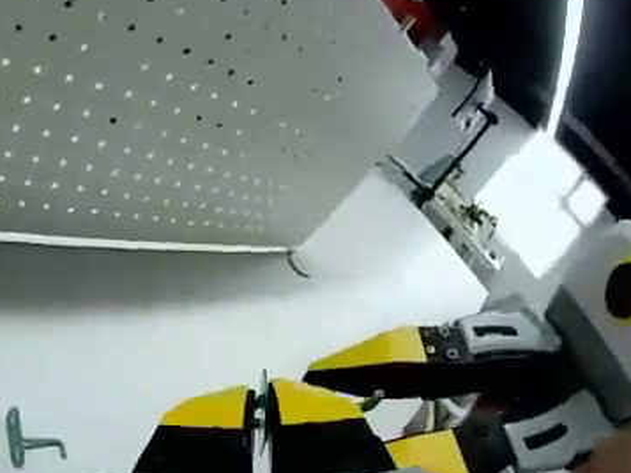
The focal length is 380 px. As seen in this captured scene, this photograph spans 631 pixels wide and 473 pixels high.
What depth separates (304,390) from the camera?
0.102 metres

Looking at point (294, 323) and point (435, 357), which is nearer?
point (435, 357)

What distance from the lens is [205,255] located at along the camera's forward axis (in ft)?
1.585

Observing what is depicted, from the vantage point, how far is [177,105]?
0.941 ft

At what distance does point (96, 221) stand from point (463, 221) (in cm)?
356.1

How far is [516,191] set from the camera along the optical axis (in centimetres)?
458.6

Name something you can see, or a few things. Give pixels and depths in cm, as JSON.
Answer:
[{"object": "upright pegboard", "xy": [92, 59], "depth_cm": 20.6}]

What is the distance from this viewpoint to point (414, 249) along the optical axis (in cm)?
131.4

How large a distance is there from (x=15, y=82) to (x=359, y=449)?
280mm

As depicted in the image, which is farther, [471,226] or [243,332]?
[471,226]

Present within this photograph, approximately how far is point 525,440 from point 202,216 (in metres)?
0.401

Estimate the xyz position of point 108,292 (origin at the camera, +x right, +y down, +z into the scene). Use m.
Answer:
(-0.202, 0.059, 0.328)

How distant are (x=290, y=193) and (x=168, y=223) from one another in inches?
6.94

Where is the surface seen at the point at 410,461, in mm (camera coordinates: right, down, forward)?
(32, 70, 100)

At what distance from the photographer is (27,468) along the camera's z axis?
0.160 meters

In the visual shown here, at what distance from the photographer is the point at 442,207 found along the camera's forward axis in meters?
3.396

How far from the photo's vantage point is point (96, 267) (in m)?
0.334

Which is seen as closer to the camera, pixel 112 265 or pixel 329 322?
pixel 112 265
